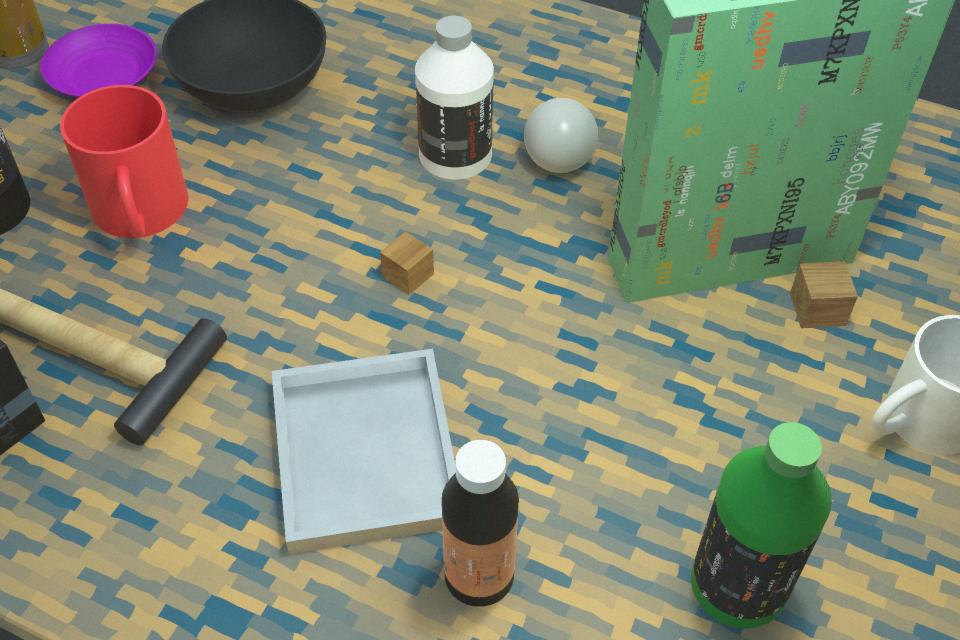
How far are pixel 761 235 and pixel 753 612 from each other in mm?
315

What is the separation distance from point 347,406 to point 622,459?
0.214 metres

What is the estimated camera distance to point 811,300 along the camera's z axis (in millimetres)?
918

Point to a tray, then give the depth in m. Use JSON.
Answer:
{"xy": [361, 450], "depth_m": 0.866}

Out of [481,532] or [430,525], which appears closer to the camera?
[481,532]

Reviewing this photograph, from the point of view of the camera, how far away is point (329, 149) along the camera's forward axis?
1.076 meters

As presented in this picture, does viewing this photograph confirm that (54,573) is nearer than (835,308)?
Yes

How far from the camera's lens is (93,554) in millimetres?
815

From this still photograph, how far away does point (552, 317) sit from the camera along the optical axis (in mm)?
952

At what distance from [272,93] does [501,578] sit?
1.694 ft

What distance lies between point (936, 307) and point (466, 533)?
1.581 ft

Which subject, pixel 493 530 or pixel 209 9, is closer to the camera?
pixel 493 530

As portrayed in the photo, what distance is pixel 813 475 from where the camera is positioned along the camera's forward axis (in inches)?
26.78

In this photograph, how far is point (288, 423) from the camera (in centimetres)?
88.1

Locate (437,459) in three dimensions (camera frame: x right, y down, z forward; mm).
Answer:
(-32, 104, 862)

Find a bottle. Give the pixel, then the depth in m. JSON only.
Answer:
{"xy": [762, 528], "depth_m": 0.686}

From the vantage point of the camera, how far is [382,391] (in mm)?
900

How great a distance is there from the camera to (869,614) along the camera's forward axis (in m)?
0.790

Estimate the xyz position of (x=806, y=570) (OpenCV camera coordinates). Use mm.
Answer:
(229, 176, 810)
